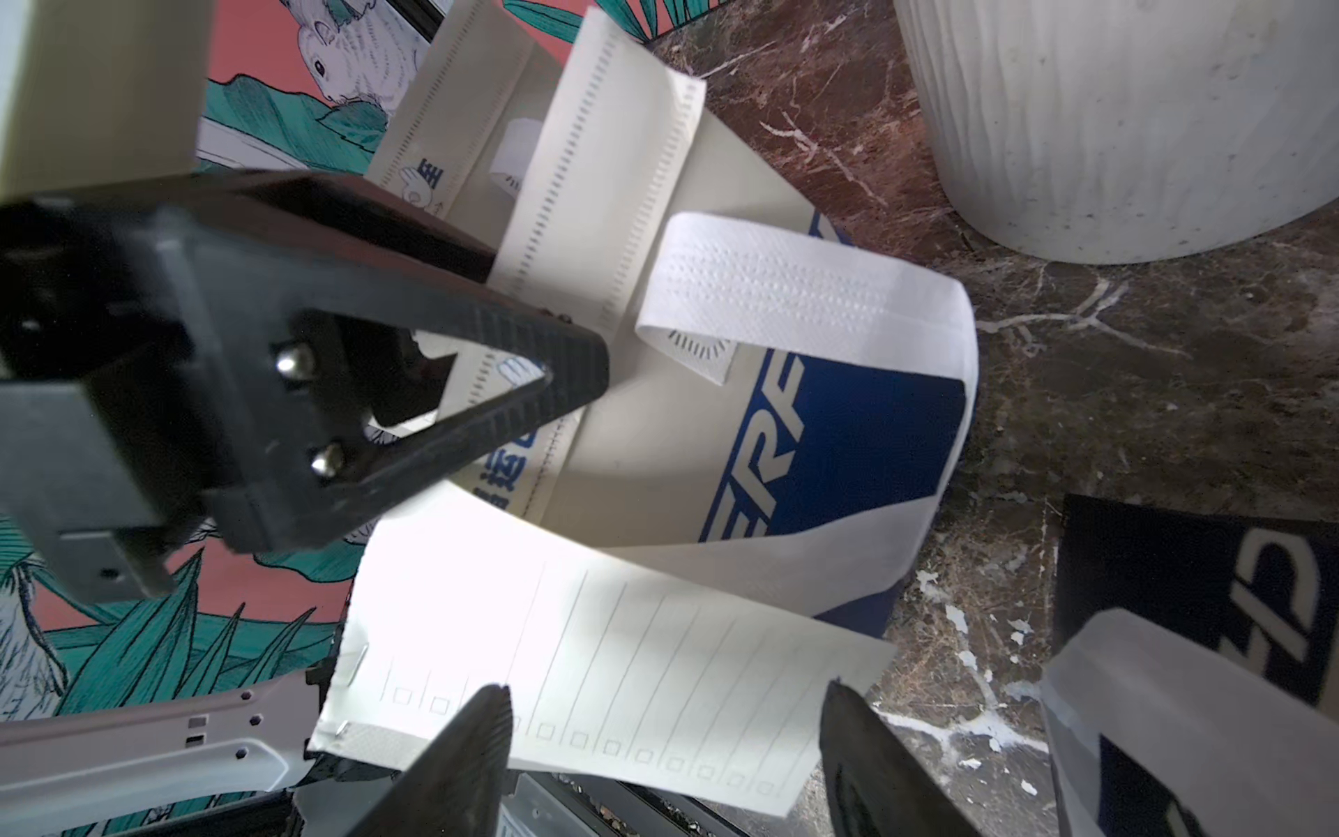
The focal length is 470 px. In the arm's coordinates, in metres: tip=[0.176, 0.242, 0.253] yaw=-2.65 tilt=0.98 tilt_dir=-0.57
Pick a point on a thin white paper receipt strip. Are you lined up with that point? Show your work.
Thin white paper receipt strip: pixel (667, 681)
Going straight down, the gripper lands at: (778, 671)
Error right in the image ~ -0.024 m
Error up in the image ~ -0.003 m
Image right, in the arm's axes = (cos(yaw), sin(yaw)) = (cos(-2.65), sin(-2.65)) = (-0.882, -0.472)
Image up, in the arm's axes = (-sin(yaw), cos(yaw)) = (0.472, -0.882)
Move = error right * image right + error up * image up = -0.024 * (-0.882, -0.472) + (-0.003) * (0.472, -0.882) = (0.020, 0.014) m
New position = tip + move = (0.176, 0.242) + (0.020, 0.014) = (0.196, 0.256) m
Length of the move = sqrt(0.020**2 + 0.014**2) = 0.024 m
Lined up (within 0.02 m)? 0.024 >= 0.02, so no
